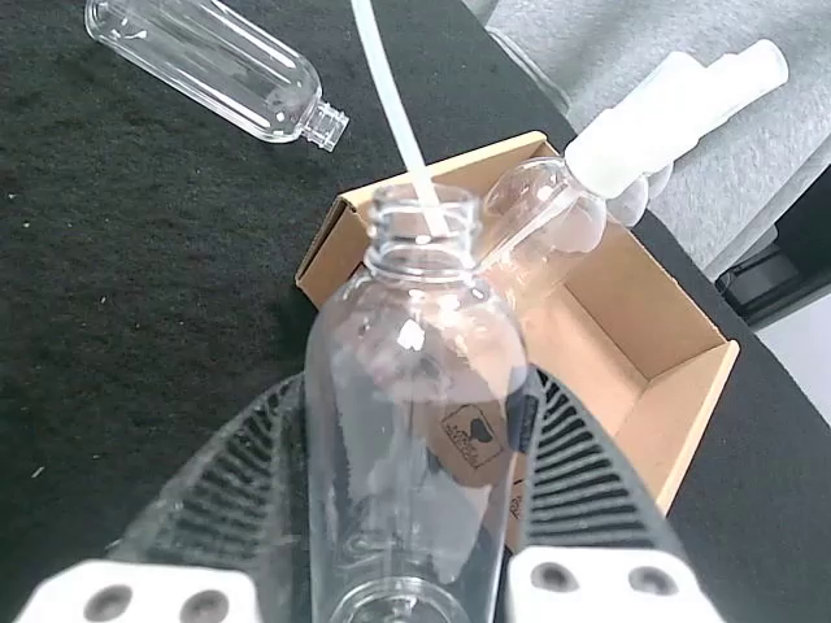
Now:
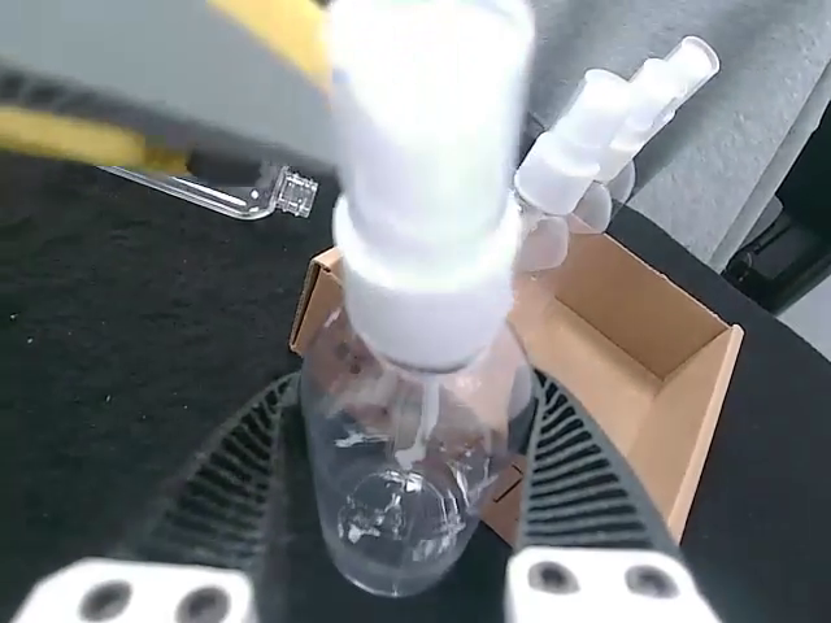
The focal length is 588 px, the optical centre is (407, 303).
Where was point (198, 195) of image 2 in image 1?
[219, 105]
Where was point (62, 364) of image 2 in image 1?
[58, 255]
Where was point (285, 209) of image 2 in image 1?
[309, 138]
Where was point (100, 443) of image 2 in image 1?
[89, 345]
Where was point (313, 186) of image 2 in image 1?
[344, 120]
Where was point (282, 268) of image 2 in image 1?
[297, 198]
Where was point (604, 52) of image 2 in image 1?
[646, 41]
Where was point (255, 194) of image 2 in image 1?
[281, 116]
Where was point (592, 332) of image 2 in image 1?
[590, 322]
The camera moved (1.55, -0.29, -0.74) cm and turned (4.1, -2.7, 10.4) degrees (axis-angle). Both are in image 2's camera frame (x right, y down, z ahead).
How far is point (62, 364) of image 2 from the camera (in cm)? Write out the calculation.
Same point in image 1: (58, 255)
Lens distortion: small
Without the rotation = (58, 255) rotated by (-4.1, 2.7, -10.4) degrees = (95, 357)
Shift in x = 95 - 62 = 33 px
Pixels from centre = 95 - 407 = -312 px
Depth = (focal length × move right - pixels from centre × move ahead) / shift = (588 × 1.55 - (-312) × (-0.74)) / 33 = (911.4 - 230.88) / 33 = 680.52 / 33 = 20.6 cm
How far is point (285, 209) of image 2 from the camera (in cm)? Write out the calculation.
Same point in image 1: (309, 138)
Lens distortion: small
Without the rotation = (309, 138) rotated by (-4.1, 2.7, -10.4) degrees = (315, 201)
Shift in x = 315 - 285 = 30 px
Pixels from centre = 315 - 407 = -92 px
Depth = (focal length × move right - pixels from centre × move ahead) / shift = (588 × 1.55 - (-92) × (-0.74)) / 30 = (911.4 - 68.08) / 30 = 843.32 / 30 = 28.1 cm
